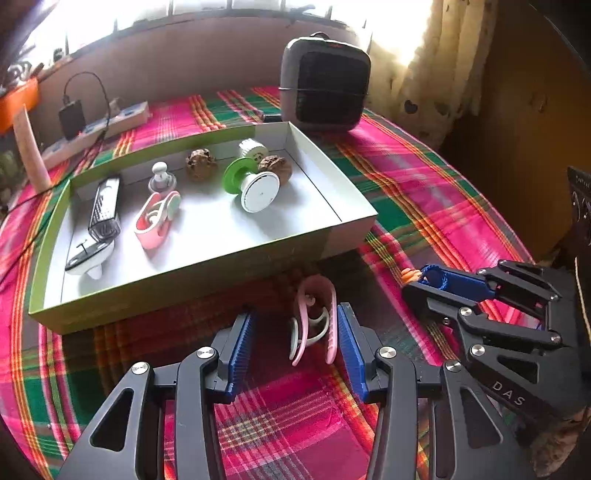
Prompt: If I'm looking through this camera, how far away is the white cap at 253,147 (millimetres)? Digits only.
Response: 183

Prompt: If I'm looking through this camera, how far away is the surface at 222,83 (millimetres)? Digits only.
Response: 430

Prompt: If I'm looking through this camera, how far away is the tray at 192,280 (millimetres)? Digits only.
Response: 107

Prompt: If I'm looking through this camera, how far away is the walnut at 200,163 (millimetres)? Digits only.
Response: 169

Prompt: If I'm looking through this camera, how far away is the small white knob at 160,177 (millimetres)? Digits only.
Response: 157

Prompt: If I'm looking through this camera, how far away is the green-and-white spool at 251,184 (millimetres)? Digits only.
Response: 147

